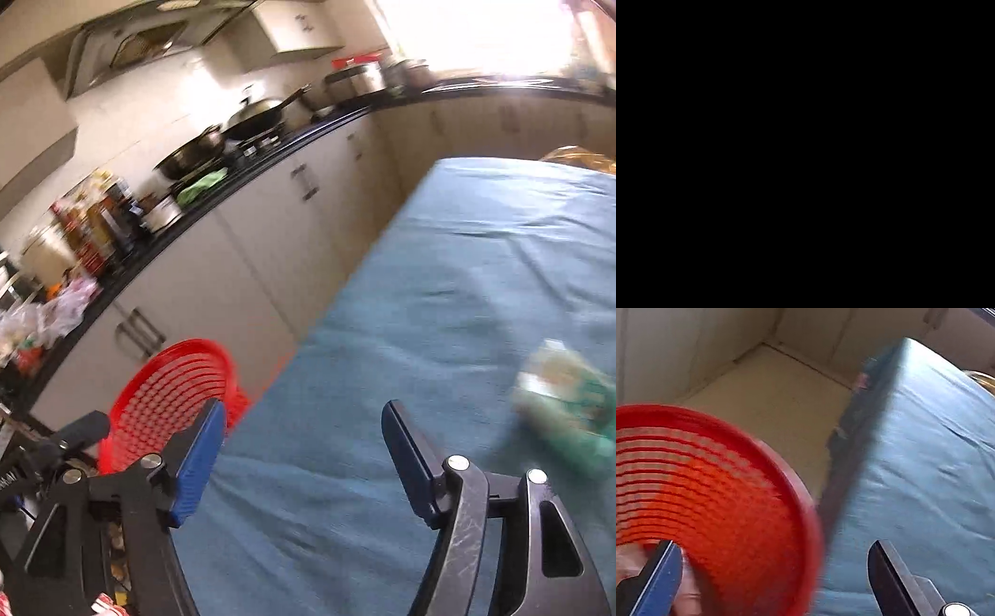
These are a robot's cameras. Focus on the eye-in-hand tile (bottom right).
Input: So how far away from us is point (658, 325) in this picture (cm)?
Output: I'd say 82.6 centimeters.
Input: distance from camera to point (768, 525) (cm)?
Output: 24.6 centimeters or so.
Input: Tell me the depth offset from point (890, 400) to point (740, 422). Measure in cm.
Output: About 94.5 centimeters.
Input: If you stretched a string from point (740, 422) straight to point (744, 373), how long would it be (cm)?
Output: Somewhere around 35.7 centimeters.
